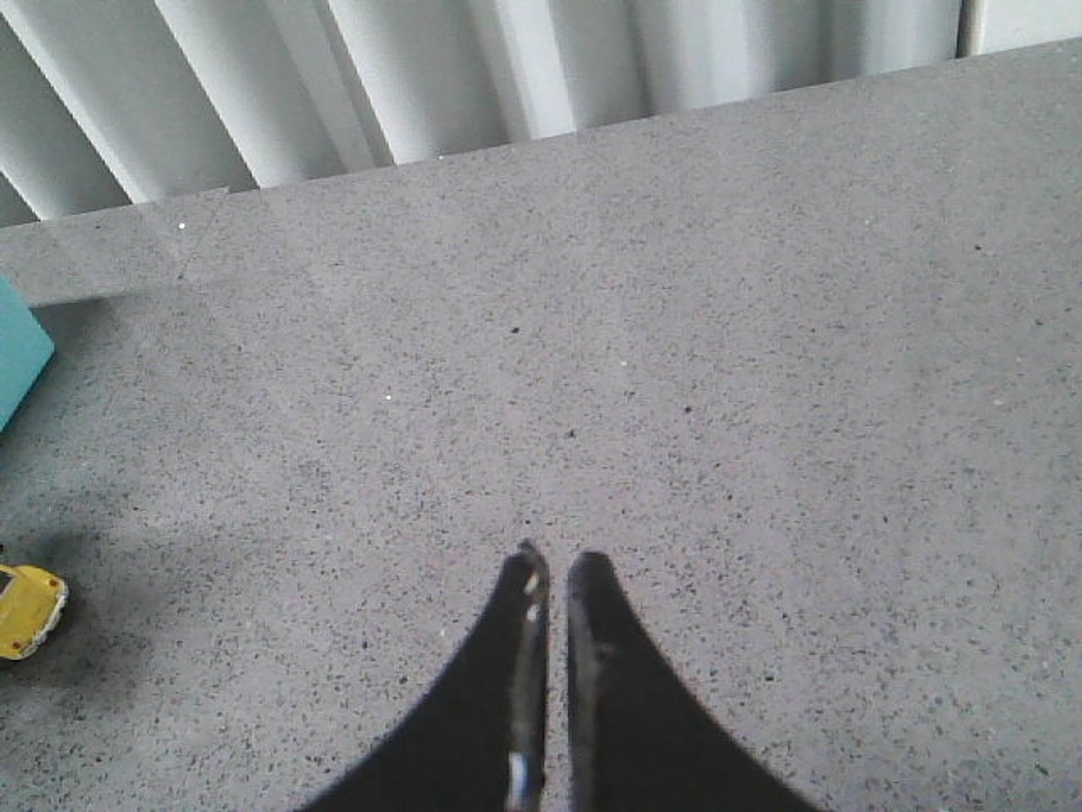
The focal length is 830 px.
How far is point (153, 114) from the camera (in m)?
0.662
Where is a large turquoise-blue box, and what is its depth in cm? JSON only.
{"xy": [24, 342], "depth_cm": 55.4}
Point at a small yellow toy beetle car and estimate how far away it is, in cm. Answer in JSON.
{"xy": [31, 592], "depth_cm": 40.4}
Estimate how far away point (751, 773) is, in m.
0.065
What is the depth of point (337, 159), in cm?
68.0
